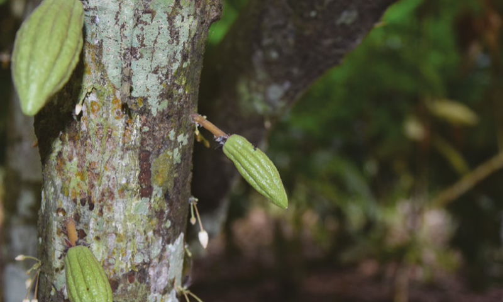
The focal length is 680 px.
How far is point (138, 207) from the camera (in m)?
0.38
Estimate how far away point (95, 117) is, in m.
0.37
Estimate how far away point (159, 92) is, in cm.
37.4
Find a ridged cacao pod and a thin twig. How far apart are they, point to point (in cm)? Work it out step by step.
Ridged cacao pod: at (256, 169), depth ≈ 38.7 cm
Thin twig: at (209, 126), depth ≈ 39.2 cm
Difference across the image ≈ 3.7 cm
Depth difference = 39.2 − 38.7 = 0.5 cm
Distance = √(difference across the image² + depth difference²) = √(3.7² + 0.5²) = 3.7 cm
